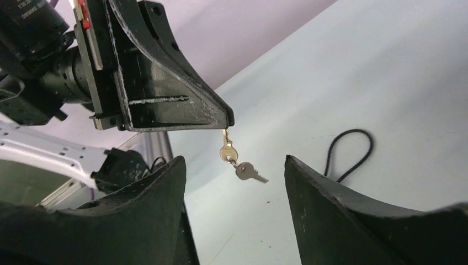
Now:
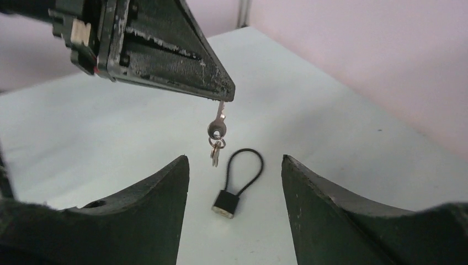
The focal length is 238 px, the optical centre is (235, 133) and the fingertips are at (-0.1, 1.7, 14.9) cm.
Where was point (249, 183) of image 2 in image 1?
[354, 166]
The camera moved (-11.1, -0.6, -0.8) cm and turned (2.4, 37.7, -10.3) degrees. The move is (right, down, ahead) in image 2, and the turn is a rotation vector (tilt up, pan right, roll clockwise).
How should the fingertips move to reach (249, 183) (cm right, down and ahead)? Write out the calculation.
Same point in image 1: (354, 166)
Lens distortion: small
Corrected for the turn = (354, 166) rotated by (-2.4, -37.7, 10.3) degrees = (181, 179)
Parallax in x = 181 - 249 = -68 px
Pixels from centre = 181 - 235 = -54 px
Depth = (focal length * move right - pixels from centre * move ahead) / parallax = (238 * (-11.1) - (-54) * (-0.8)) / (-68) = (-2641.8 - 43.2) / (-68) = -2685 / (-68) = 39.5 cm
Right of the camera = (x - centre x) * depth / focal length = (249 - 235) * 39.5 / 238 = 2.3 cm
Down from the camera = (y - centre y) * depth / focal length = (183 - 133) * 39.5 / 238 = 8.3 cm
Offset = (right, down, depth) - fingertips = (2.3, 8.3, 39.5) - (-0.1, 1.7, 14.9) = (2.4, 6.6, 24.6) cm
Is that point where the fingertips would close? no
